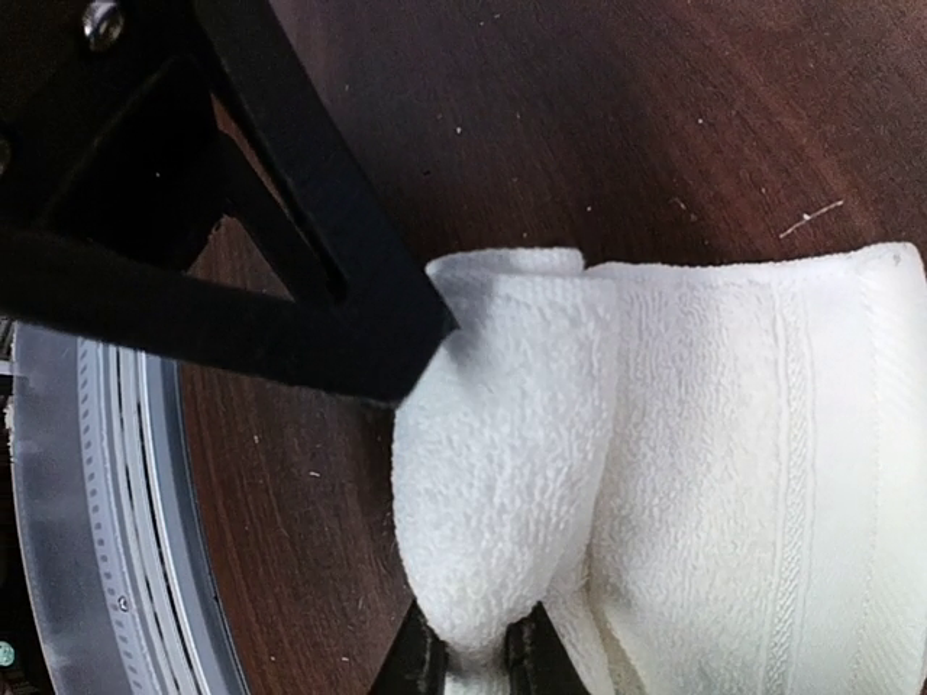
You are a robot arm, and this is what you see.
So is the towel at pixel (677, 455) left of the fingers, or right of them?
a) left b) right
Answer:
b
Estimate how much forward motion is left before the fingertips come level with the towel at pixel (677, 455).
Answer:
14 mm
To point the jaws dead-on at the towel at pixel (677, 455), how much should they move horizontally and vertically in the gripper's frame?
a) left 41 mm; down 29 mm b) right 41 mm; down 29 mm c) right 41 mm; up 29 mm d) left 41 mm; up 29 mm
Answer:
c
